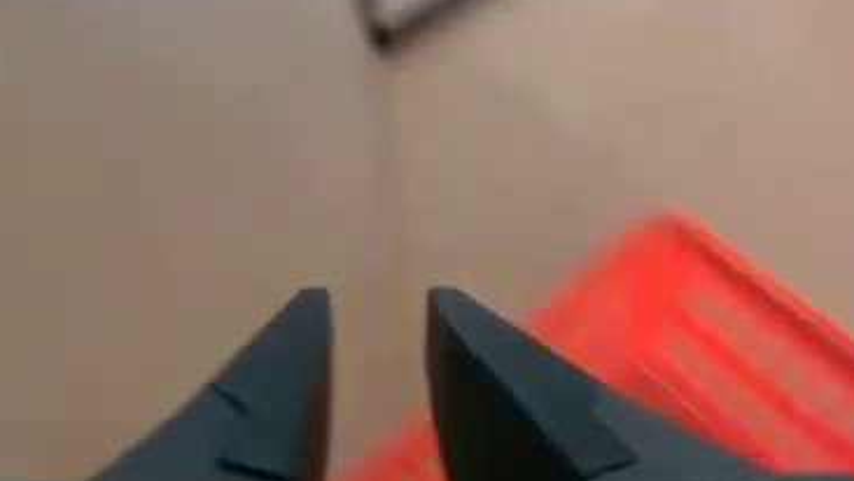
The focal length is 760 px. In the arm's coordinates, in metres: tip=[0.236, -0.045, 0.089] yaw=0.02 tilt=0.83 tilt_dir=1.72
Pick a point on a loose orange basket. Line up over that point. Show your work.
Loose orange basket: at (677, 367)
Going straight down, the gripper lands at: (420, 449)
Error right in the picture ≈ 0.070 m
Error up in the picture ≈ 0.020 m
Picture right, in the arm's axes = (cos(yaw), sin(yaw)) = (cos(0.02), sin(0.02)) = (1.000, 0.020)
Picture up, in the arm's axes = (-sin(yaw), cos(yaw)) = (-0.020, 1.000)
Move = error right · picture right + error up · picture up = 0.070 · (1.000, 0.020) + 0.020 · (-0.020, 1.000) = (0.070, 0.021) m
Target = tip + move = (0.236, -0.045) + (0.070, 0.021) = (0.306, -0.024) m
Distance to move = √(0.070² + 0.021²) = 0.073 m
Lined up before moving (within 0.02 m)? 0.073 ≥ 0.02, so no
